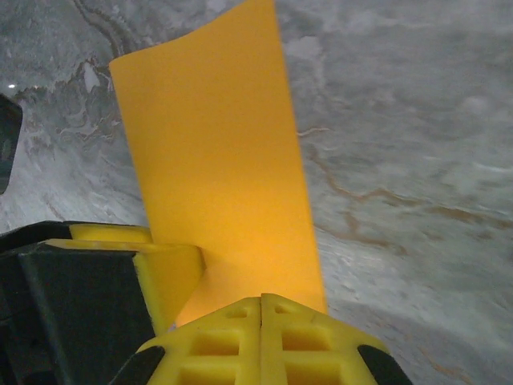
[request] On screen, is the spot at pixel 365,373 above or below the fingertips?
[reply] Below.
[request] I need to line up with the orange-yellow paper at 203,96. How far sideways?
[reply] 2.3 cm to the left.
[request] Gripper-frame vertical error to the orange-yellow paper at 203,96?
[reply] 5.2 cm up.
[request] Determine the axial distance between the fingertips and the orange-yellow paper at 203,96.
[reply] About 6.8 cm.
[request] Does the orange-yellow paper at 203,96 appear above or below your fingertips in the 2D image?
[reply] Above.
